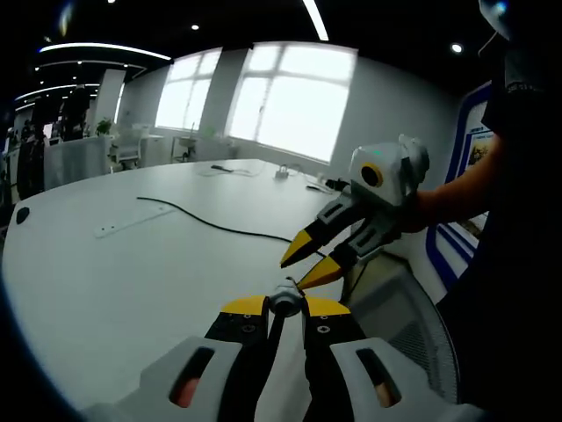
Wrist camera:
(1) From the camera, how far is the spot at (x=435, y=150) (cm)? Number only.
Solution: 174.7
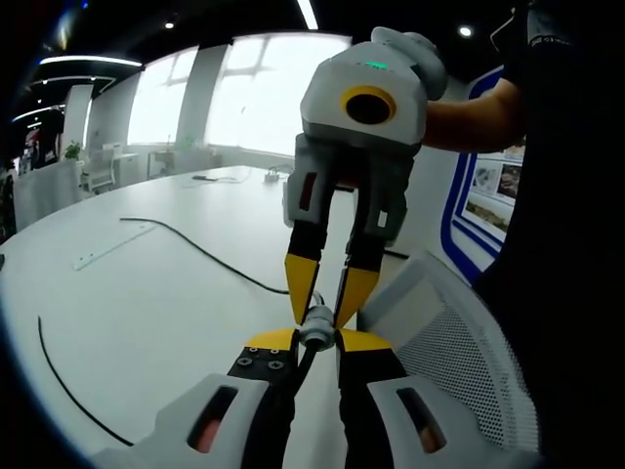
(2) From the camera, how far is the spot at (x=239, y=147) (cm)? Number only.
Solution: 257.7
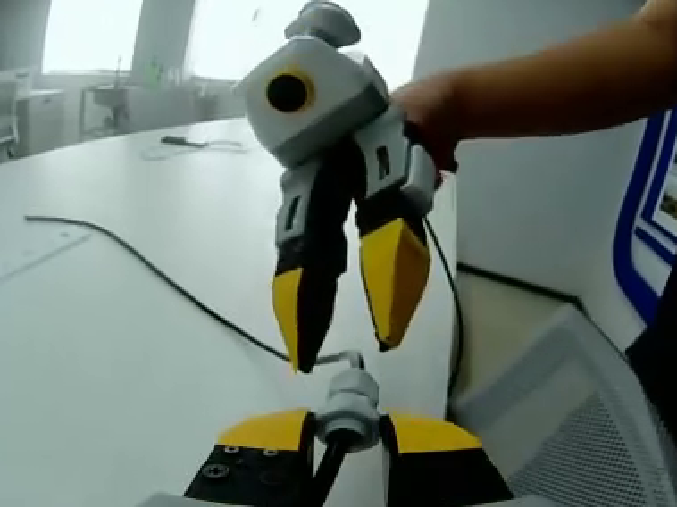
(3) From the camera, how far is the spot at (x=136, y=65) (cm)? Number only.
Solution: 287.9
